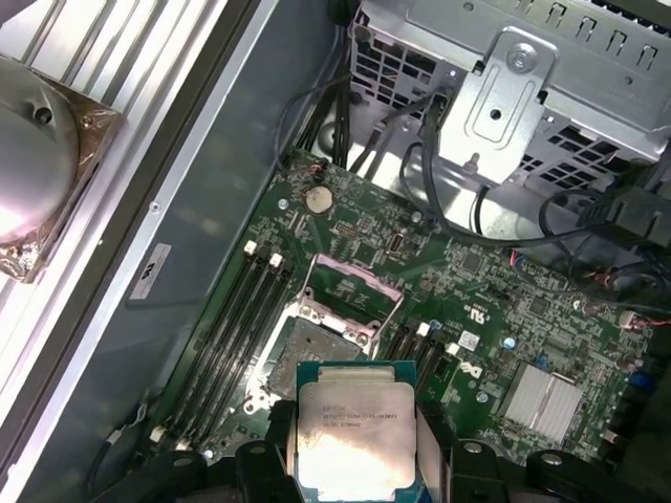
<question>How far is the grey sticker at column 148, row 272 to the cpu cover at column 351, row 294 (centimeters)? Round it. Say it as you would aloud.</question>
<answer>Fifteen centimetres.</answer>
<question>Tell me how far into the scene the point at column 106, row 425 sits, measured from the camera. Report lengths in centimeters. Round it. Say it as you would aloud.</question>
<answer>Twenty-five centimetres.</answer>
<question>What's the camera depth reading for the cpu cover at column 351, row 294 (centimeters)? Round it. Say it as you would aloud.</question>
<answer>Thirty-one centimetres.</answer>
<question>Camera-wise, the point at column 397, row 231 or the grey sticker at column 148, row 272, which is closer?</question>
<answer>The grey sticker at column 148, row 272.</answer>
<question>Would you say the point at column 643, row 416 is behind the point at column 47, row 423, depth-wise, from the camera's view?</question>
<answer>Yep.</answer>
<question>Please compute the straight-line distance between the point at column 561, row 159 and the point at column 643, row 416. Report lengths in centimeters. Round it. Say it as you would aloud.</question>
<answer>Nineteen centimetres.</answer>
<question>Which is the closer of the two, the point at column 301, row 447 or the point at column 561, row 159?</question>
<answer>The point at column 301, row 447.</answer>
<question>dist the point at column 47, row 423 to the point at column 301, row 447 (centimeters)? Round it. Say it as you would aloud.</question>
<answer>Ten centimetres.</answer>
